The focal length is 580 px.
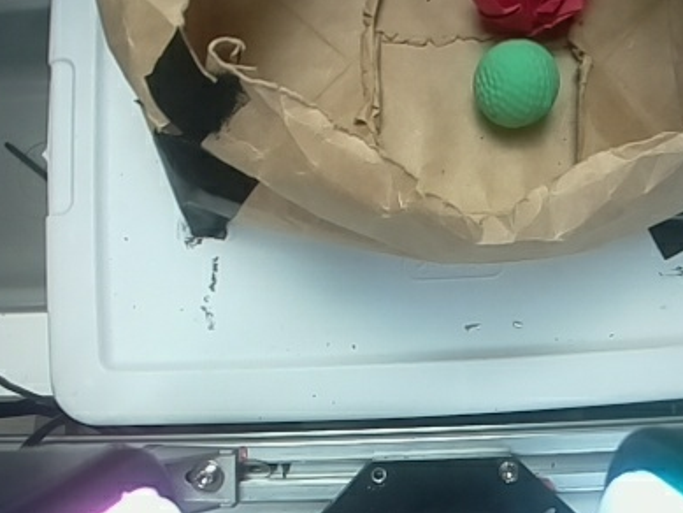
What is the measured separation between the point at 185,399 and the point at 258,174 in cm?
14.5

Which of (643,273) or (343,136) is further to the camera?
(643,273)

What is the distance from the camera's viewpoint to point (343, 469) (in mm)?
271

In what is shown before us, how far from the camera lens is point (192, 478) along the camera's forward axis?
0.272 meters

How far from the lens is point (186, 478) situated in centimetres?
27.2

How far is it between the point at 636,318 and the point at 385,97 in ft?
0.537

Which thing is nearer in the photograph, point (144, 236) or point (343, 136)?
point (343, 136)

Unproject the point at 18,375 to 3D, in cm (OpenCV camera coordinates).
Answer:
(-16.6, 6.0, 29.4)

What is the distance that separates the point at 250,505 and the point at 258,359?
7.0 centimetres

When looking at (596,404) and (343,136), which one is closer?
(343,136)

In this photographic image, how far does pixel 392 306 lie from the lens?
0.278m

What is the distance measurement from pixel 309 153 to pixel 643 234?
0.190m

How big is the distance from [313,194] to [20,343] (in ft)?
0.679

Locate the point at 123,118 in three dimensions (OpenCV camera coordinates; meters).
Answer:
(-0.111, -0.070, 0.300)

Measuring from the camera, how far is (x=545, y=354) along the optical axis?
0.270 m

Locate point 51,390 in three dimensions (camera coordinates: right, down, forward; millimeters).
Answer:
(-147, 67, 291)

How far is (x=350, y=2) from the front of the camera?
29.5cm

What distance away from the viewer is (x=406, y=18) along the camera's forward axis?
0.296 meters

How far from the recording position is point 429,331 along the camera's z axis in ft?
0.904

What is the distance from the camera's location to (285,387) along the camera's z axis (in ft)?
0.911

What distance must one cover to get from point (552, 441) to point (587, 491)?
0.095ft
